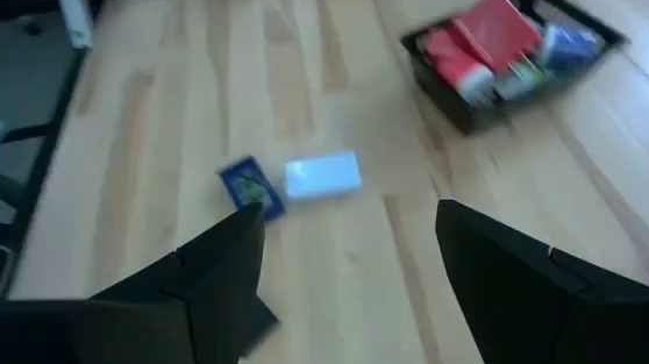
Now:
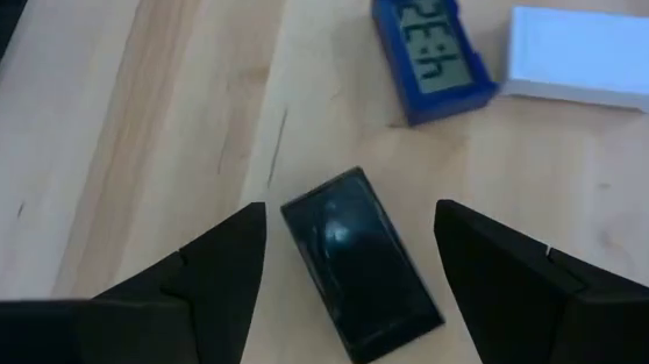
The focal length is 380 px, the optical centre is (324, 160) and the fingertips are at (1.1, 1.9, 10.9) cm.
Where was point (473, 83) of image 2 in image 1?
[273, 203]
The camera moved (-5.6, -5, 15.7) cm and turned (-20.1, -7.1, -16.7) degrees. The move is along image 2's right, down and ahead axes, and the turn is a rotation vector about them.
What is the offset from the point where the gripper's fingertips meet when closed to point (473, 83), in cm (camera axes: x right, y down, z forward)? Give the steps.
Match in image 1: (273, 203)
Lens distortion: small
Corrected for the turn = (273, 203) rotated by (20.1, 7.1, 16.7) degrees = (329, 60)
Shift in x = 329 - 473 = -144 px
Pixels from centre = 329 - 324 = 5 px
Depth = (focal length * move right - pixels from centre * move ahead) / shift = (380 * (-5.6) - 5 * 15.7) / (-144) = (-2128 - 78.5) / (-144) = -2206.5 / (-144) = 15.3 cm
Right of the camera = (x - centre x) * depth / focal length = (473 - 324) * 15.3 / 380 = 6.0 cm
Down from the camera = (y - centre y) * depth / focal length = (83 - 160) * 15.3 / 380 = -3.1 cm
Offset = (right, down, depth) - fingertips = (6.0, -3.1, 15.3) - (1.1, 1.9, 10.9) = (4.9, -5.0, 4.4) cm
Between the fingers? no
